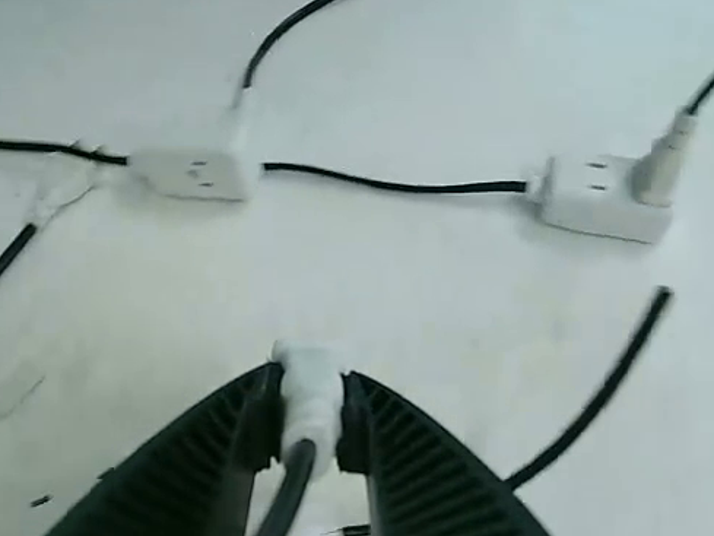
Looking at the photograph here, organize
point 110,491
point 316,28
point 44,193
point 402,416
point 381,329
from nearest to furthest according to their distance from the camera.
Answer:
1. point 110,491
2. point 402,416
3. point 381,329
4. point 44,193
5. point 316,28

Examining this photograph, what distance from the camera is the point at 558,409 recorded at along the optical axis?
23.9cm

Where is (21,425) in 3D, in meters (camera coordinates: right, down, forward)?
(-0.124, 0.058, 0.237)

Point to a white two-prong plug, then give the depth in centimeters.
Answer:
(307,406), 11.9 centimeters

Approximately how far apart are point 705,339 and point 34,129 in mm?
311

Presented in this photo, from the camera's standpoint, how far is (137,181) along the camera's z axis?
302 millimetres

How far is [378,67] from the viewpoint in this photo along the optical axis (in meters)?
0.34

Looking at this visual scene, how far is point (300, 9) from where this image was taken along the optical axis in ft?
1.19

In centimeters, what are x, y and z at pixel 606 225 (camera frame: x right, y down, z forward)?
(10.0, -1.7, 27.4)

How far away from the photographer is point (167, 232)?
0.28m

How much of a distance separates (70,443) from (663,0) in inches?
14.03

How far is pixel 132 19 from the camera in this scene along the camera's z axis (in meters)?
0.37

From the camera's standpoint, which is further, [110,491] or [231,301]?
[231,301]

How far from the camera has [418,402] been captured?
24.1 cm

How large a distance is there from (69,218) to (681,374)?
25.6 centimetres

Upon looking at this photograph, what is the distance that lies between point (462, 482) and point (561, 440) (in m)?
0.15

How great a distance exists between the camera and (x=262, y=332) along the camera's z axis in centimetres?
25.8

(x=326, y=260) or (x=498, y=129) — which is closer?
(x=326, y=260)
